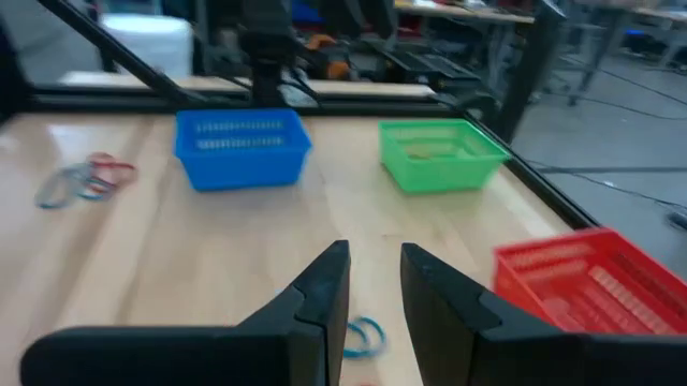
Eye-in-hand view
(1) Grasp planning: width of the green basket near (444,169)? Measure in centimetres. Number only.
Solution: 16.7
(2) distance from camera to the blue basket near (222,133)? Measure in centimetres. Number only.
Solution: 47.6
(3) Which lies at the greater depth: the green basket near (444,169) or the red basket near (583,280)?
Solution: green basket
